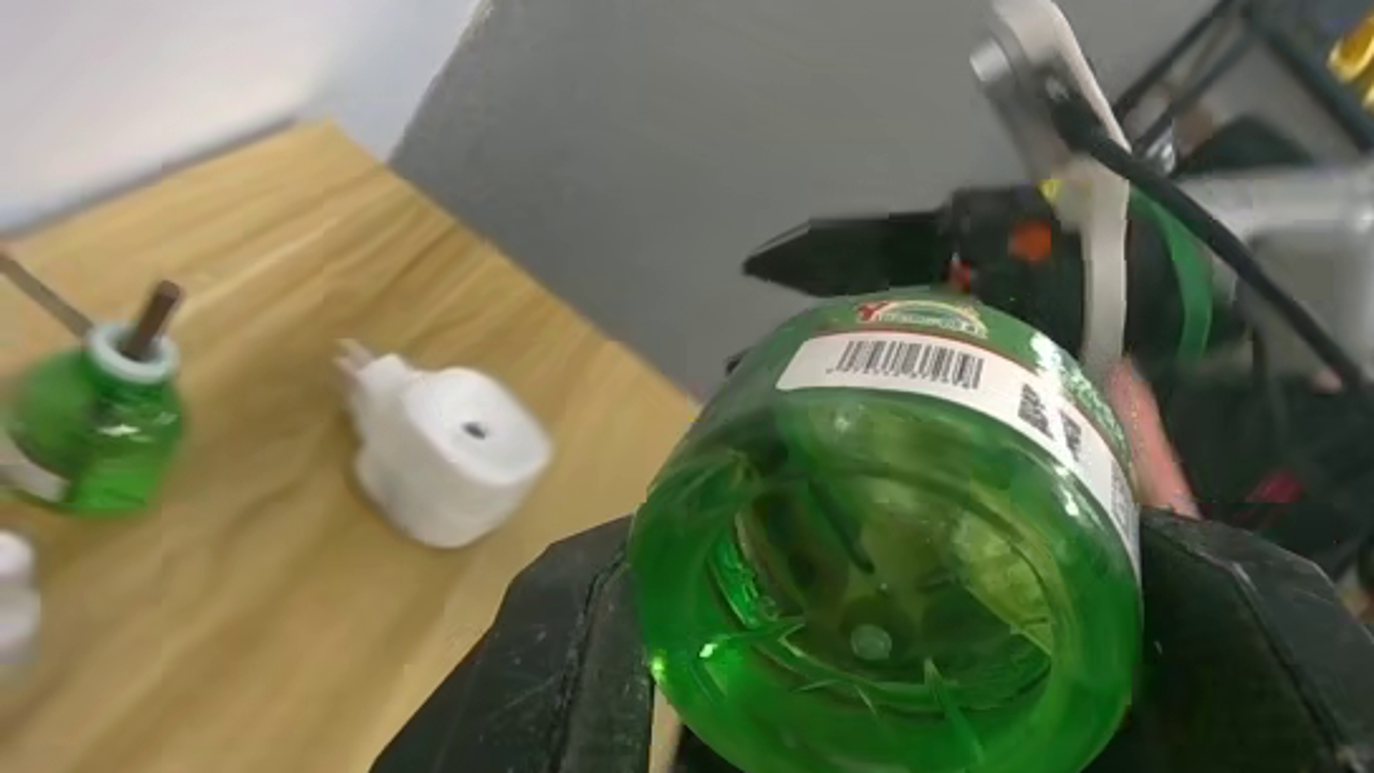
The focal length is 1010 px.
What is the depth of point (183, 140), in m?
0.418
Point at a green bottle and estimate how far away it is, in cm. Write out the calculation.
Position in the image: (890, 589)
Opposite edges: (630, 555), (1137, 555)
Span in the image = 1137 − 630 = 507 px
True span ≈ 4.4 cm
Depth = focal length × true span / span in the image = 1010 × 4.4 / 507 = 8.8 cm
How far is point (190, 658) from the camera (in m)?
0.278
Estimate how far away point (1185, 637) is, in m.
0.081
